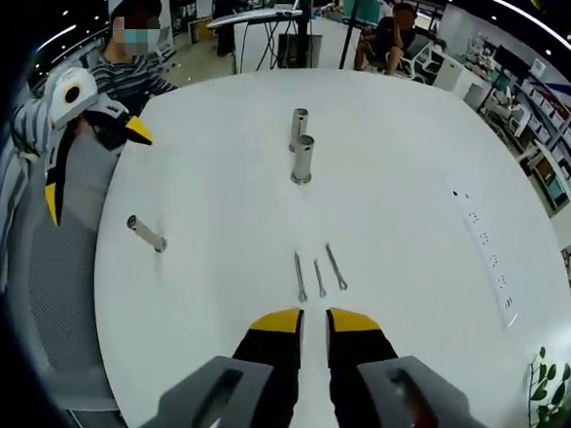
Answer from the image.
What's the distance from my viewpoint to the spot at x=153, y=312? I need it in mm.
174 millimeters

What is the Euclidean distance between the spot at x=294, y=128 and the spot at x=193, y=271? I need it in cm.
21.7 centimeters

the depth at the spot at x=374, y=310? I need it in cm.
18.0 centimeters

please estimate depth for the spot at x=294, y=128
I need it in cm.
26.1 centimeters

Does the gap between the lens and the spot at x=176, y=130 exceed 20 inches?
no

